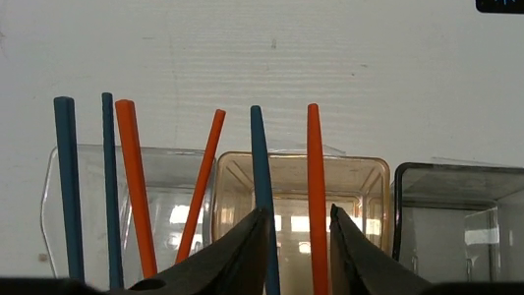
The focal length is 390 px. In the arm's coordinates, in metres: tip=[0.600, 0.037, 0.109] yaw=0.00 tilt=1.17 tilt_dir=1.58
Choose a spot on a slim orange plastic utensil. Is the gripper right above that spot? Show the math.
Slim orange plastic utensil: pixel (125, 108)
Where the gripper would land: (308, 241)
Gap right in the picture ≈ -0.079 m
Gap up in the picture ≈ 0.050 m
Picture right, in the arm's axes = (cos(yaw), sin(yaw)) = (cos(0.00), sin(0.00)) = (1.000, 0.000)
Picture up, in the arm's axes = (-sin(yaw), cos(yaw)) = (0.000, 1.000)
Move = gap right × picture right + gap up × picture up = -0.079 × (1.000, 0.000) + 0.050 × (0.000, 1.000) = (-0.079, 0.050) m
Goal = tip + move = (0.600, 0.037) + (-0.079, 0.050) = (0.521, 0.087) m
Distance to move = √((-0.079)² + 0.050²) = 0.093 m
Lined up (within 0.02 m)? 0.093 ≥ 0.02, so no
